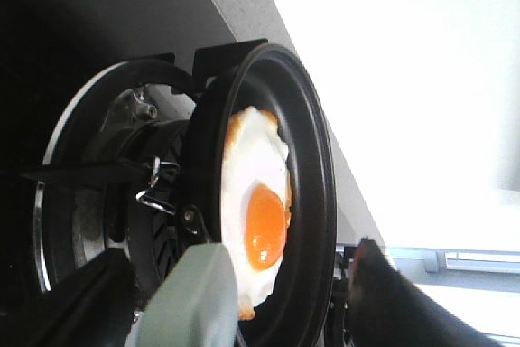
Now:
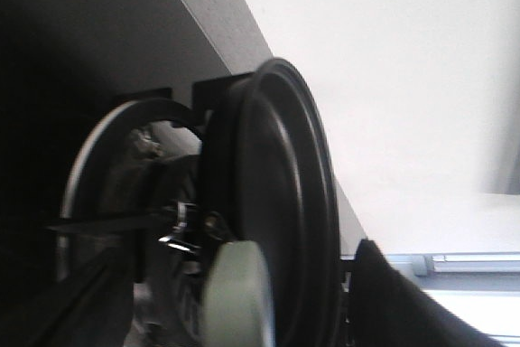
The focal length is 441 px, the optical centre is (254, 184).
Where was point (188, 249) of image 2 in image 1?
[165, 209]
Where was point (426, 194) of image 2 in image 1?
[439, 187]
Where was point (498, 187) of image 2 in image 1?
[515, 184]
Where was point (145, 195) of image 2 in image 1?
[133, 156]
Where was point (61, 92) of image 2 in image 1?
[53, 45]
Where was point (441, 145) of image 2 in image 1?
[458, 136]
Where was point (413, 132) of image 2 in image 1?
[428, 121]
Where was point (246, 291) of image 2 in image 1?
moved
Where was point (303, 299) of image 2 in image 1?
[292, 275]
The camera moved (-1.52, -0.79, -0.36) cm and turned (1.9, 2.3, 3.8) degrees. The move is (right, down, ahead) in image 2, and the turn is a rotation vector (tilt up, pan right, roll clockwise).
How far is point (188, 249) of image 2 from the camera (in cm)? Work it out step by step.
Same point in image 1: (165, 209)
Lens distortion: small
Without the rotation = (165, 209) rotated by (-1.9, -2.3, -3.8) degrees = (149, 230)
Shift in x = 149 - 188 = -39 px
Pixels from centre = 149 - 254 = -105 px
Depth = (focal length * move right - pixels from centre * move ahead) / shift = (441 * (-1.52) - (-105) * (-0.36)) / (-39) = (-670.32 - 37.8) / (-39) = -708.12 / (-39) = 18.2 cm
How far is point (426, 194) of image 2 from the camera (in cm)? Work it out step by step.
Same point in image 1: (439, 187)
Lens distortion: small
Without the rotation = (439, 187) rotated by (-1.9, -2.3, -3.8) degrees = (419, 190)
Shift in x = 419 - 426 = -7 px, too small to triangulate
Estimated depth: about 82.8 cm
